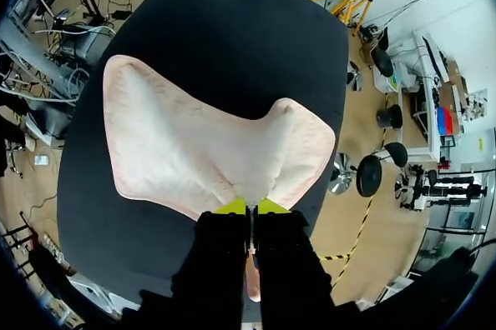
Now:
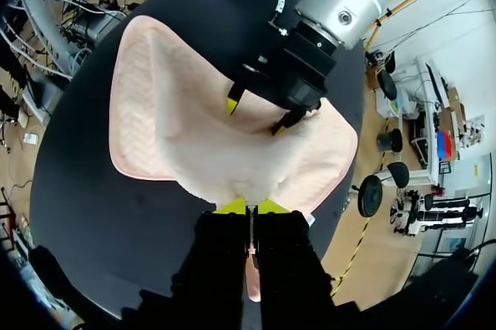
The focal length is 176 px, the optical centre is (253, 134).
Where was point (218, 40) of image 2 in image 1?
[188, 63]
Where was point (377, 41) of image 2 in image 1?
[371, 15]
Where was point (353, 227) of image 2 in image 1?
[357, 204]
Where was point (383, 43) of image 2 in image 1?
[377, 17]
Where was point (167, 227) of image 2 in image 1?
[168, 230]
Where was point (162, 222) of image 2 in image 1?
[164, 227]
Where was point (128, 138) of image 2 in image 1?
[127, 166]
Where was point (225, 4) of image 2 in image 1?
[193, 19]
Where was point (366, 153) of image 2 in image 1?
[366, 131]
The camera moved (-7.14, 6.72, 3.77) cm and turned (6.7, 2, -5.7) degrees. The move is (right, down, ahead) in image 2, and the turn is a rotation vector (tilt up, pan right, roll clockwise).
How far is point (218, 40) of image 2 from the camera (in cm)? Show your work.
In image 1: (188, 63)
Lens distortion: too large to triangulate
Depth ≈ 33.4 cm
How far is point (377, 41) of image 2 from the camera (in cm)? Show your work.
In image 1: (371, 15)
Lens distortion: too large to triangulate
Depth ≈ 164.5 cm
